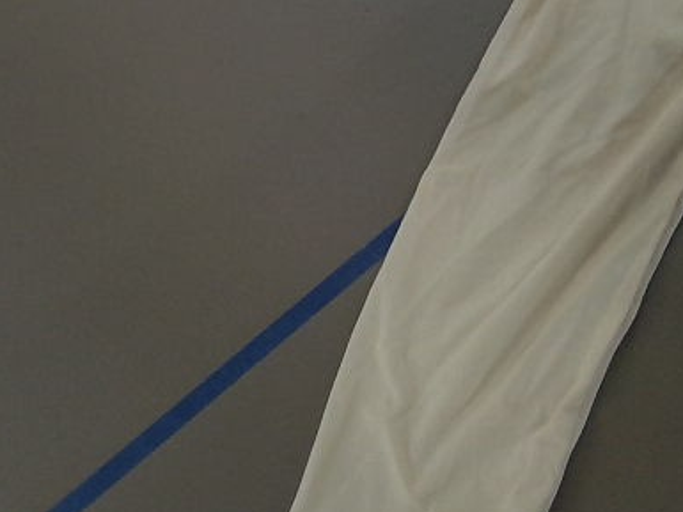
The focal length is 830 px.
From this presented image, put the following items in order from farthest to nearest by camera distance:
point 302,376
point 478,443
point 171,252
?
point 171,252, point 302,376, point 478,443

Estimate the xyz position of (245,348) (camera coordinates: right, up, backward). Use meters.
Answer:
(-0.043, -0.042, -0.377)

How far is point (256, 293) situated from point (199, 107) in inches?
4.17

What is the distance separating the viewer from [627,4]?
1.316 feet

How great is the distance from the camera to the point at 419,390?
1.166 ft

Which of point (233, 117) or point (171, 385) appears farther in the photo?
point (233, 117)

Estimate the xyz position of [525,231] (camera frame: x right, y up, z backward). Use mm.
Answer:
(82, 11, -371)

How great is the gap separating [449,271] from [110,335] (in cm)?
16.0

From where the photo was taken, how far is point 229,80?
0.422 meters

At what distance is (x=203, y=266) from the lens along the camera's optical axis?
1.285 ft

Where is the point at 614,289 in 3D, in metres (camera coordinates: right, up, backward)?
(0.117, -0.014, -0.357)

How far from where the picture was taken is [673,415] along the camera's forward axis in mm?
342

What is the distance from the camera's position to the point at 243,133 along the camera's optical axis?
0.411 meters

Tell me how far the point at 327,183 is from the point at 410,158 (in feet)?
0.137

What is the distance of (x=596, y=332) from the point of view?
352 mm

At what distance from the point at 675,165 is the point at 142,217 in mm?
251

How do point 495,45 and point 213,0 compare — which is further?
point 213,0

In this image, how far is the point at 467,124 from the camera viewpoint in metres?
0.391

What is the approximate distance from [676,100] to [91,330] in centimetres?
29.3

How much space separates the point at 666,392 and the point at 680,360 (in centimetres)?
1.5

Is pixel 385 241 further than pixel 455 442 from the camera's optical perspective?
Yes

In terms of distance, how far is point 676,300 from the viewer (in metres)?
0.356

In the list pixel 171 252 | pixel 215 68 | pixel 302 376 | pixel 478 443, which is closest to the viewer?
pixel 478 443
